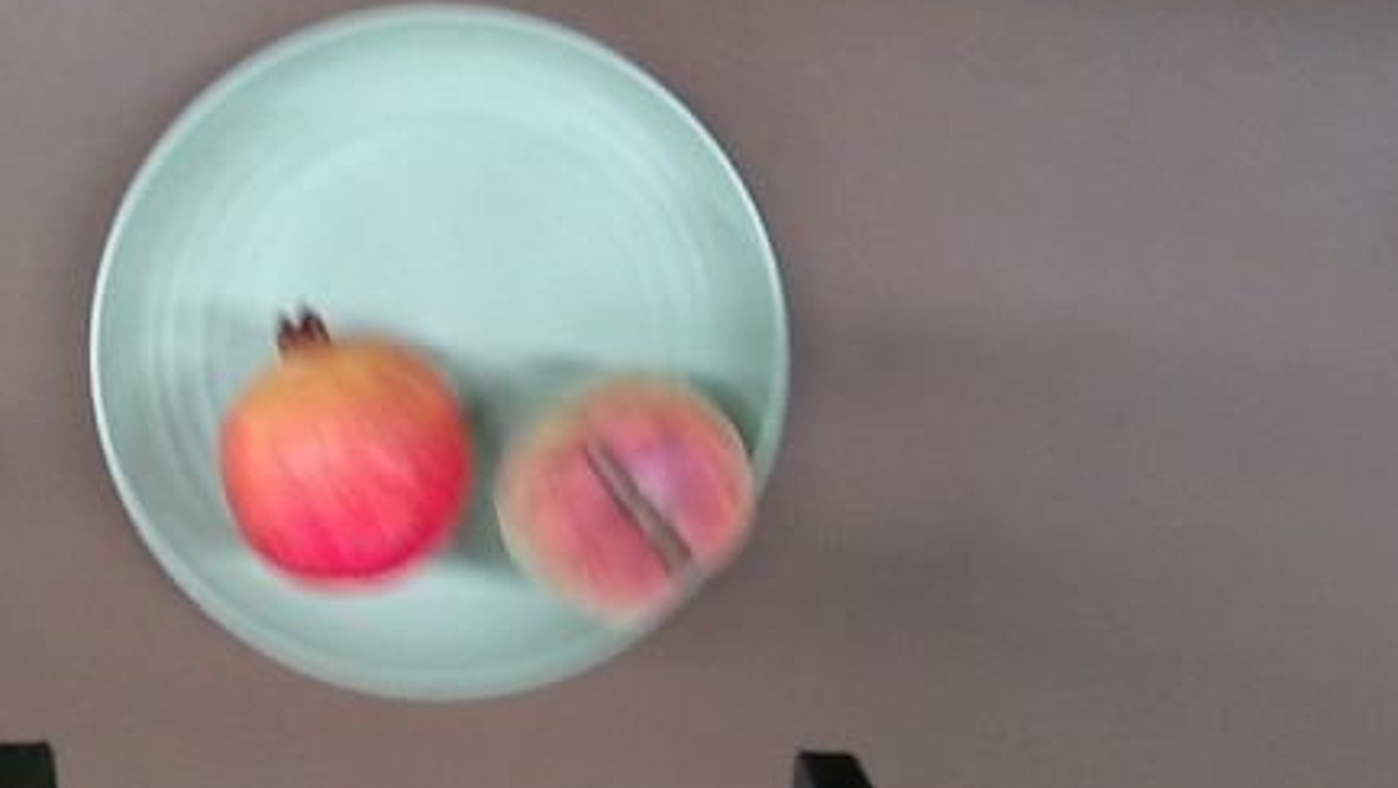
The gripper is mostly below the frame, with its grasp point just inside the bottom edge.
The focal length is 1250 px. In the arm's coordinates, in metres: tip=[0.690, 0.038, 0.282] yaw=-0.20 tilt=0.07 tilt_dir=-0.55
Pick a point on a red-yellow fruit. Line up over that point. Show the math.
Red-yellow fruit: pixel (340, 447)
Where the gripper would land: (427, 431)
Error right in the image ≈ -0.025 m
Error up in the image ≈ -0.002 m
Image right, in the arm's axes = (cos(yaw), sin(yaw)) = (cos(-0.20), sin(-0.20)) = (0.980, -0.199)
Image up, in the arm's axes = (-sin(yaw), cos(yaw)) = (0.199, 0.980)
Move = error right · image right + error up · image up = -0.025 · (0.980, -0.199) + (-0.002) · (0.199, 0.980) = (-0.025, 0.003) m
New position = tip + move = (0.690, 0.038) + (-0.025, 0.003) = (0.665, 0.041) m
Distance to move = √((-0.025)² + 0.003²) = 0.025 m
Lined up to begin with (within 0.02 m)? 0.025 ≥ 0.02, so no
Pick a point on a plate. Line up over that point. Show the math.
Plate: pixel (456, 176)
Where the gripper would land: (427, 431)
Error right in the image ≈ 0.012 m
Error up in the image ≈ 0.073 m
Image right, in the arm's axes = (cos(yaw), sin(yaw)) = (cos(-0.20), sin(-0.20)) = (0.980, -0.199)
Image up, in the arm's axes = (-sin(yaw), cos(yaw)) = (0.199, 0.980)
Move = error right · image right + error up · image up = 0.012 · (0.980, -0.199) + 0.073 · (0.199, 0.980) = (0.026, 0.069) m
New position = tip + move = (0.690, 0.038) + (0.026, 0.069) = (0.716, 0.107) m
Distance to move = √(0.026² + 0.069²) = 0.074 m
Lined up to begin with (within 0.02 m)? 0.074 ≥ 0.02, so no
